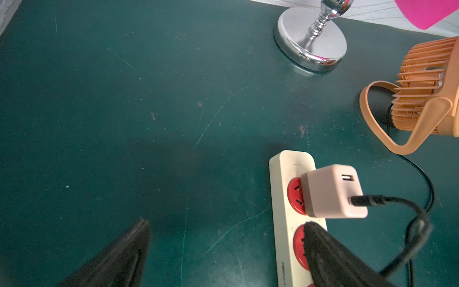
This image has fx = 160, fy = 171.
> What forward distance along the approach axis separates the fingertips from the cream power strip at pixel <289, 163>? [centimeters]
roughly 8.9 cm
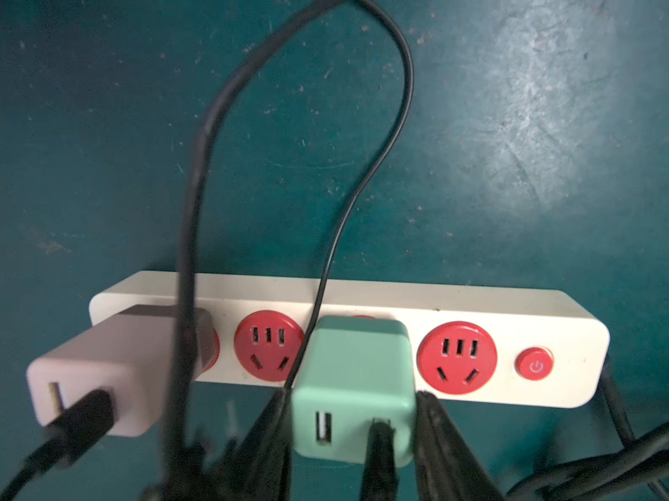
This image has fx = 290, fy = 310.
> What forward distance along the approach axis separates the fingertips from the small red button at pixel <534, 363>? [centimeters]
roughly 2.9 cm
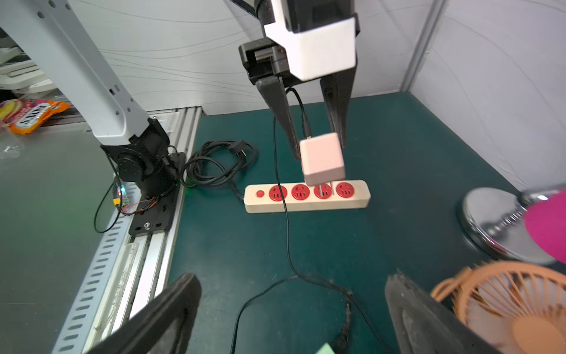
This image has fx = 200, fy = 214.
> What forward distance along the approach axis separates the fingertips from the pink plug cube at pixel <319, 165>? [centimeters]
roughly 10.4 cm
